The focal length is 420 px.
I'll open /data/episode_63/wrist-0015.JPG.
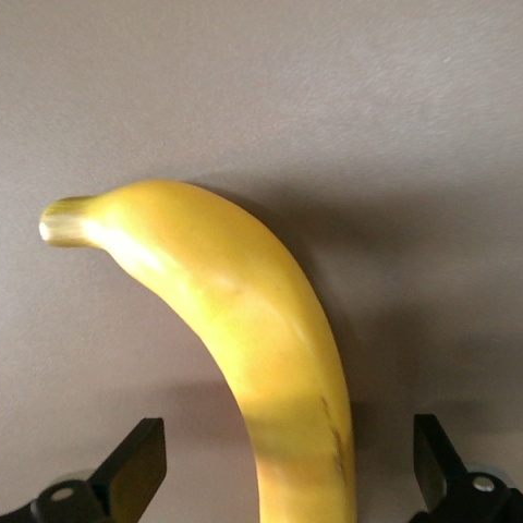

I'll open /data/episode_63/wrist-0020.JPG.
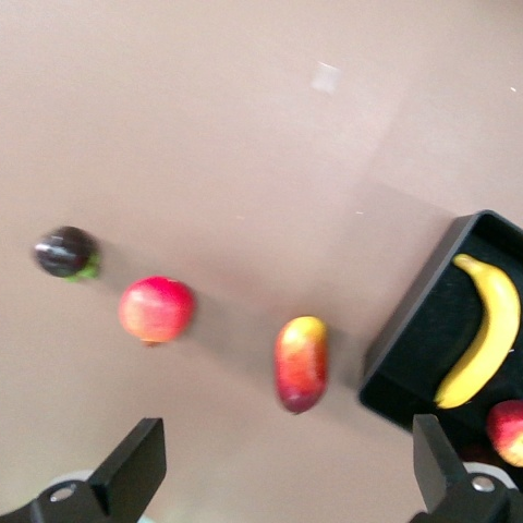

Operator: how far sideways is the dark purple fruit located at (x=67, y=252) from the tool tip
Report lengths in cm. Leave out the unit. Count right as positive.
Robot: -28.3
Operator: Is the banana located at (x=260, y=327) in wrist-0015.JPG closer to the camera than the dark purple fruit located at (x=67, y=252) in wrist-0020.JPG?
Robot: yes
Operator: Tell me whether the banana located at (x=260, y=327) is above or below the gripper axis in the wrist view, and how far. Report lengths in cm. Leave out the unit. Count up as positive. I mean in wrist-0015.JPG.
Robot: 4.8
